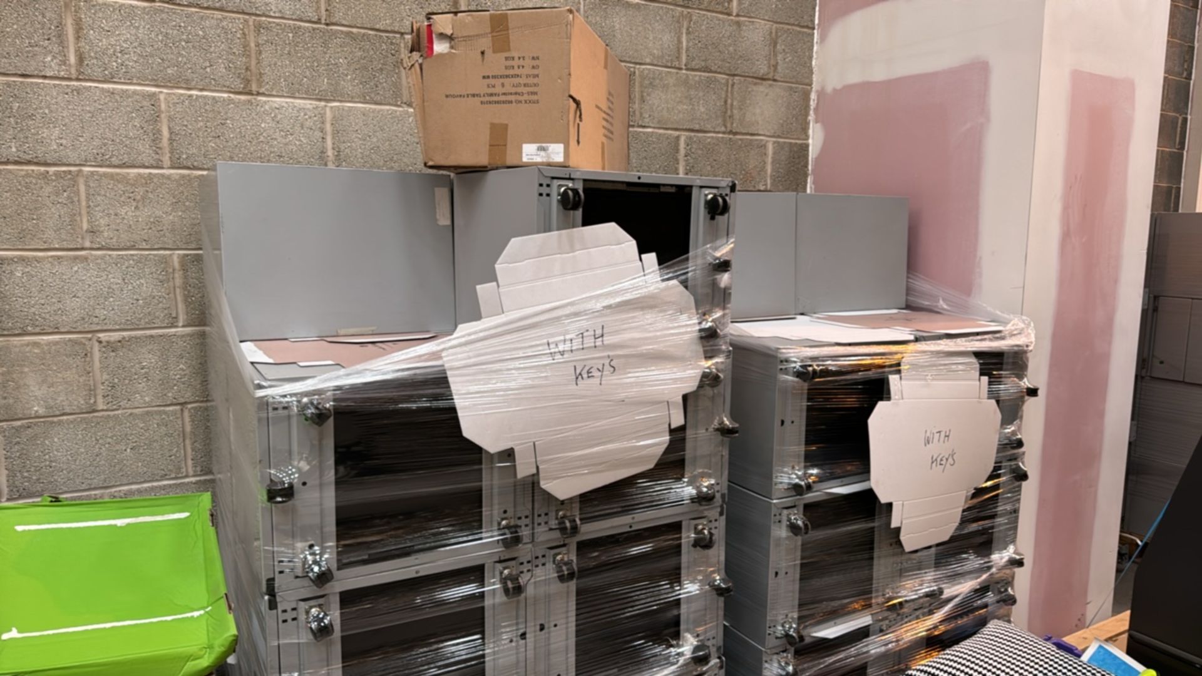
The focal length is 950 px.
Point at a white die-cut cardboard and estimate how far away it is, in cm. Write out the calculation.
Pixel: (577, 358)
Edges: (541, 484), (613, 224)
Apparent size = sqrt((613 - 541)**2 + (484 - 224)**2) = 270 px
Real size ~ 48.4 cm
Depth = focal length * real size / apparent size = 950 * 48.4 / 270 = 170.3 cm
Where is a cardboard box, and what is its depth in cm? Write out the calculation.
Pixel: (517, 92)
Edges: (406, 70), (628, 111)
Apparent size = sqrt((628 - 406)**2 + (111 - 70)**2) = 226 px
Real size ~ 41.9 cm
Depth = focal length * real size / apparent size = 950 * 41.9 / 226 = 176.1 cm
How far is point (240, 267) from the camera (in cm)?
180.9
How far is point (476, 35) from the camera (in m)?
1.75
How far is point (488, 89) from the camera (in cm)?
176.3
